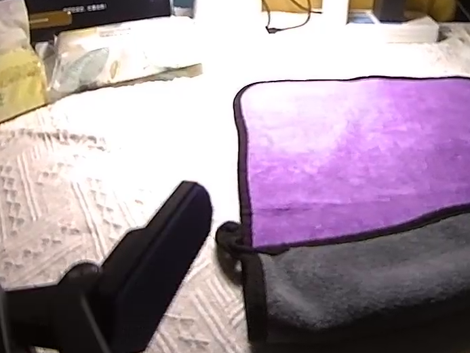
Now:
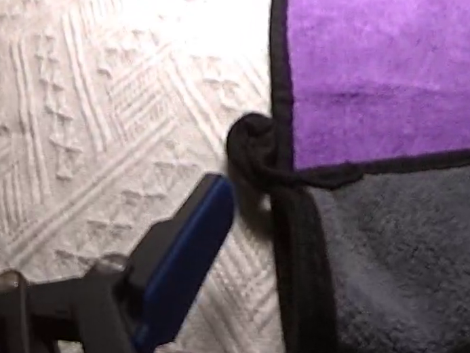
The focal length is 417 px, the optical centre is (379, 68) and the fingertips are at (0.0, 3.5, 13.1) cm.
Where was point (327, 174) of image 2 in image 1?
[270, 248]
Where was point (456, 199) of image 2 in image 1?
[340, 257]
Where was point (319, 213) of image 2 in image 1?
[263, 265]
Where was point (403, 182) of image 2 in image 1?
[311, 250]
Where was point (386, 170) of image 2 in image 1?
[302, 245]
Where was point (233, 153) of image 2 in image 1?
[219, 241]
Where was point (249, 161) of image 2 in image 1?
[227, 243]
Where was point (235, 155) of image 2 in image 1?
[220, 241]
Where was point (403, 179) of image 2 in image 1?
[311, 249]
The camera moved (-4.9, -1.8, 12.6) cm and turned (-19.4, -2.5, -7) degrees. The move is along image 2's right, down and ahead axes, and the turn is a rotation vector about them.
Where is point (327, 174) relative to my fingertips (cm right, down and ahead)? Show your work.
Same point in image 1: (270, 248)
Lens distortion: too large to triangulate
Depth by eye ≈ 14.3 cm
Right of the camera = (x - centre x) · depth / focal length = (327 - 379) · 14.3 / 417 = -1.8 cm
Down from the camera = (y - centre y) · depth / focal length = (174 - 68) · 14.3 / 417 = 3.6 cm
Offset = (right, down, depth) - fingertips = (-1.8, 3.6, 14.3) - (0.0, 3.5, 13.1) = (-1.8, 0.1, 1.2) cm
If I closed now, would that point be between the fingertips? maybe
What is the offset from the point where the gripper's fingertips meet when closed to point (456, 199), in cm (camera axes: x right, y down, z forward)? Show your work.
Same point in image 1: (340, 257)
Lens distortion: too large to triangulate
Depth by eye ≈ 14.1 cm
Right of the camera ≈ 2.7 cm
Down from the camera ≈ 4.7 cm
Offset = (right, down, depth) - fingertips = (2.7, 4.7, 14.1) - (0.0, 3.5, 13.1) = (2.7, 1.2, 1.0) cm
If I closed now, would that point be between the fingertips? maybe
